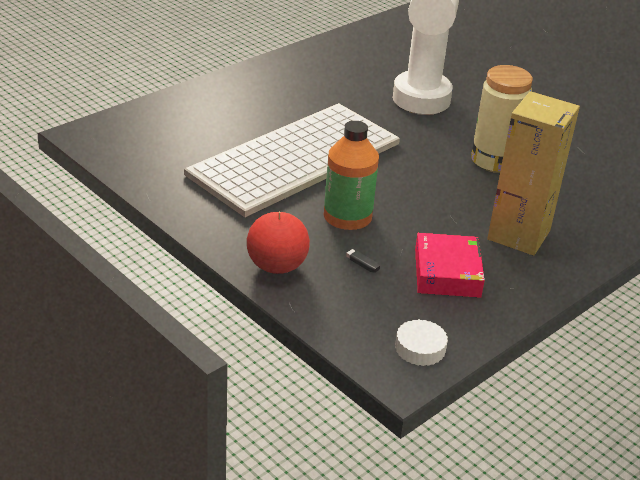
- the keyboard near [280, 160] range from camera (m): 1.49
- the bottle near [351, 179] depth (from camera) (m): 1.35
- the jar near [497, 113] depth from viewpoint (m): 1.47
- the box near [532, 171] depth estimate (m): 1.31
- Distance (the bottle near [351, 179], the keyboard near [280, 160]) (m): 0.17
